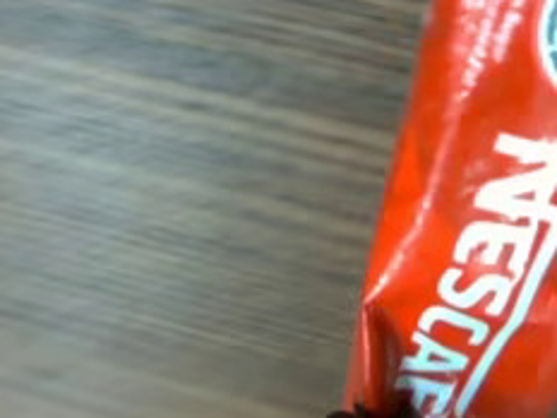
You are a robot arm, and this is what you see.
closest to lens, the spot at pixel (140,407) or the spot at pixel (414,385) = spot at pixel (414,385)
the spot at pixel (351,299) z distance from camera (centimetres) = 10.3
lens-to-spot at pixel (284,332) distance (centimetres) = 11.0
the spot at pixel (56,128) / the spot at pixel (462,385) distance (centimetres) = 5.9
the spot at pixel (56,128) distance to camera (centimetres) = 10.2
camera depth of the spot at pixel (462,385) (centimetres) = 9.0
